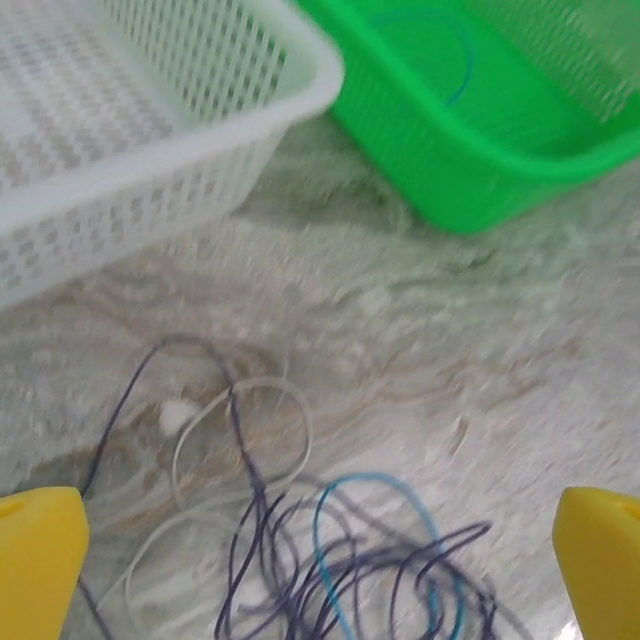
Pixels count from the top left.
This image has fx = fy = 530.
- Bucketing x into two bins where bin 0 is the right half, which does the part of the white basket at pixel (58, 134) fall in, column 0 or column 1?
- column 1
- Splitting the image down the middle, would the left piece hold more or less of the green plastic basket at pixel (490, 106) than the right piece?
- less
